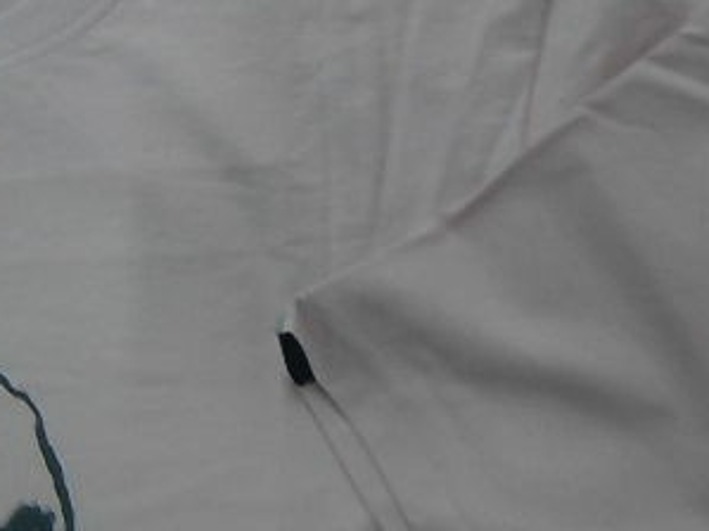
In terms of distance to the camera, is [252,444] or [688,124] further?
[252,444]

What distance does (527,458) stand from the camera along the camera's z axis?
0.854 feet

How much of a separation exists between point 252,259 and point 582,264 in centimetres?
8.9

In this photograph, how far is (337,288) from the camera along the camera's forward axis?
27.8 cm

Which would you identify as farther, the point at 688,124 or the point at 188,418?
the point at 188,418

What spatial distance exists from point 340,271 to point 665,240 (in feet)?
0.27

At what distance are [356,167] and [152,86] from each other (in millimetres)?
69

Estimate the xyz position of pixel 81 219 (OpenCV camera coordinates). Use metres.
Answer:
(-0.077, -0.013, 0.317)

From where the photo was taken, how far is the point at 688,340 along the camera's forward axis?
25.6 centimetres

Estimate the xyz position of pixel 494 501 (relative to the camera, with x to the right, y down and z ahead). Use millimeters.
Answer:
(33, 55, 261)

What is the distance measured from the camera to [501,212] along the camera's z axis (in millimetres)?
273

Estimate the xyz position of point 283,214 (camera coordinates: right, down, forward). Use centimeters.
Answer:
(-1.9, -1.4, 29.7)

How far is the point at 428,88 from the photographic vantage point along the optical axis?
290 mm

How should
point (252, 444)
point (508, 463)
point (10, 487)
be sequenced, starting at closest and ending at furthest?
point (508, 463) < point (252, 444) < point (10, 487)

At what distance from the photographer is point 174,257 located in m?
0.31

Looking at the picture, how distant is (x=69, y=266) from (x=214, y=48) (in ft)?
0.24

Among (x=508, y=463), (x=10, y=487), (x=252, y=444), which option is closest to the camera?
(x=508, y=463)

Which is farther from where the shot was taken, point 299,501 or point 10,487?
point 10,487

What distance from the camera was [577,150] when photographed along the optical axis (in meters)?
0.27

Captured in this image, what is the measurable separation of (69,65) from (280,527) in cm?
14.9

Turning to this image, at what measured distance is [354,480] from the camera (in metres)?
0.28

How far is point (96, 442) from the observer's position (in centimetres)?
30.3

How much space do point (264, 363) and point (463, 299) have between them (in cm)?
5.7
